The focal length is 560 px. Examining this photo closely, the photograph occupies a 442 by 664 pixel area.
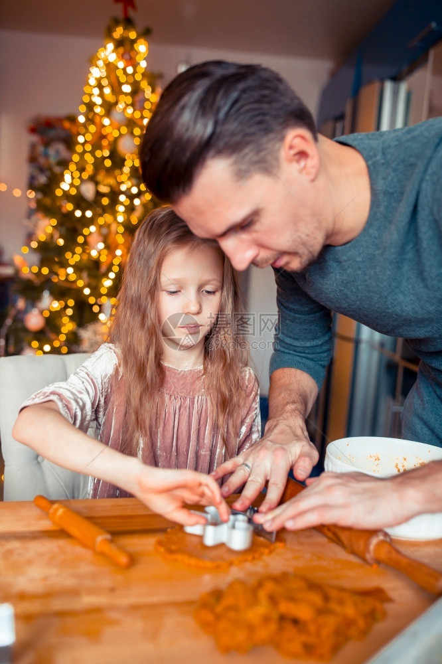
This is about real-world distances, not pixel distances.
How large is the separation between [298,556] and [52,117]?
434 centimetres

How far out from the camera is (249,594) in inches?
20.8

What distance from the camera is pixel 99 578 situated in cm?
59

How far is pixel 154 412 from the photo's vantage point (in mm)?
1245

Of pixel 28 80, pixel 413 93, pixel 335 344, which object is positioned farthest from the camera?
pixel 28 80

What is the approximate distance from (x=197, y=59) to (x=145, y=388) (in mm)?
3750

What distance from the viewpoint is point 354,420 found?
327cm

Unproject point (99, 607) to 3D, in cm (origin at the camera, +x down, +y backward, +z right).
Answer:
(26, -54, -12)

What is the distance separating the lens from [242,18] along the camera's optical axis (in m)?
3.59

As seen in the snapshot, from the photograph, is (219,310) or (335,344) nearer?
(219,310)

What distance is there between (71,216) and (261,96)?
2546 millimetres

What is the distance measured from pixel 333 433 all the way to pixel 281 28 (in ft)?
8.71

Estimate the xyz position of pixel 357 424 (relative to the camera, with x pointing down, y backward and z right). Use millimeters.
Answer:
(538, -3262, 793)

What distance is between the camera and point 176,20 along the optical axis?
3688mm

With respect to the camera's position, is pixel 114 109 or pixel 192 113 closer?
pixel 192 113

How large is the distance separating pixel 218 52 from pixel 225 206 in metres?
4.01

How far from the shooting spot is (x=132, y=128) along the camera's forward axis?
2.93 meters

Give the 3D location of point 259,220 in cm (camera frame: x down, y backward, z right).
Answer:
(-16, -79, 5)

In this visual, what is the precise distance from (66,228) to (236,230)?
254 cm

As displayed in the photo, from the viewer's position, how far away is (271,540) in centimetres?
70

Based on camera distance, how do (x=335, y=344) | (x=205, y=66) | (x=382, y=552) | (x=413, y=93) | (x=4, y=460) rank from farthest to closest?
1. (x=335, y=344)
2. (x=413, y=93)
3. (x=4, y=460)
4. (x=205, y=66)
5. (x=382, y=552)

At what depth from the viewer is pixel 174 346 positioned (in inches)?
49.6

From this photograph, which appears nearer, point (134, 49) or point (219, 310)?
point (219, 310)
